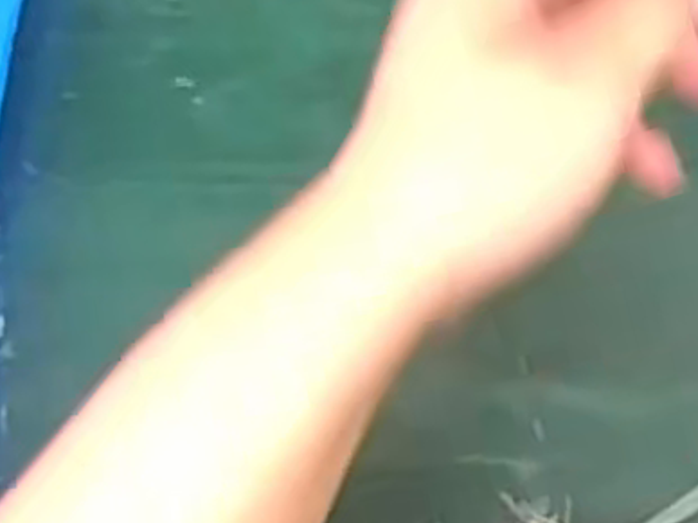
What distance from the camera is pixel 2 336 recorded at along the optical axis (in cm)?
46.0

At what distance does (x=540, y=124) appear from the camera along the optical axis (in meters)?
0.31

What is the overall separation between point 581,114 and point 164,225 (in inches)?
9.03

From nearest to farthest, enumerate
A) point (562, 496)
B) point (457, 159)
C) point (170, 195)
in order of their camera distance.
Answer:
1. point (457, 159)
2. point (562, 496)
3. point (170, 195)

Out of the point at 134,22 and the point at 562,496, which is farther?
the point at 134,22

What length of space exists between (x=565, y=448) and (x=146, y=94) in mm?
227

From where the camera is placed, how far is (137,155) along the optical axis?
0.52 meters

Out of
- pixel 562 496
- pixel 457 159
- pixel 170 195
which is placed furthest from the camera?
pixel 170 195

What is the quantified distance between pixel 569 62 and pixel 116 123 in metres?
0.26

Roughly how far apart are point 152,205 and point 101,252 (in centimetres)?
2.9

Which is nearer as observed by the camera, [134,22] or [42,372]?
[42,372]

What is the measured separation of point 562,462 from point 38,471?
195 mm

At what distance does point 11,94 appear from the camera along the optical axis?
1.733 ft

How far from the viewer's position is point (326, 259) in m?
0.31

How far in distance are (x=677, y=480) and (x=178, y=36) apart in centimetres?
27.7

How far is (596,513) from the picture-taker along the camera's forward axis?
16.94 inches

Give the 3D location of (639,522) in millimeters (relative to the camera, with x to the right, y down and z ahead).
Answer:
(96, 86, 429)

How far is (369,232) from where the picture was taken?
0.31 m

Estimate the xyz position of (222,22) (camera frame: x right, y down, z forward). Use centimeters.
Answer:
(-5.6, -10.6, 55.7)

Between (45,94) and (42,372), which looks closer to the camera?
(42,372)

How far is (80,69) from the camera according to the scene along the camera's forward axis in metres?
0.54

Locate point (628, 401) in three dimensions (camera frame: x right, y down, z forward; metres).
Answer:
(0.101, 0.051, 0.468)

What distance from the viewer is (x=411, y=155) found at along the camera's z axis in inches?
12.32
